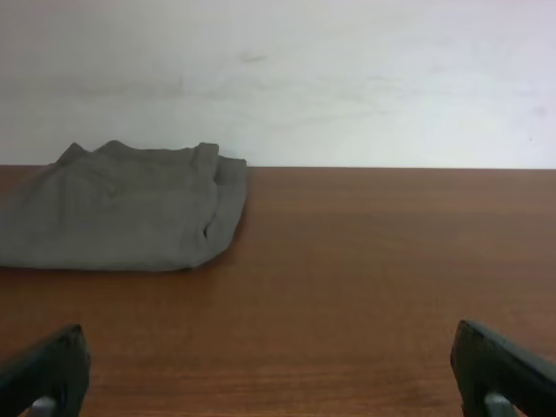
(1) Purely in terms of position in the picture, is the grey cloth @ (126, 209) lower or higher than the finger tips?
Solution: Higher
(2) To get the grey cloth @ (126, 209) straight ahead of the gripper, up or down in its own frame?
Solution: Down
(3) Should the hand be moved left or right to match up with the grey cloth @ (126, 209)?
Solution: Left
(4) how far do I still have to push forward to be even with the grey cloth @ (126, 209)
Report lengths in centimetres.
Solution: 34.0 centimetres
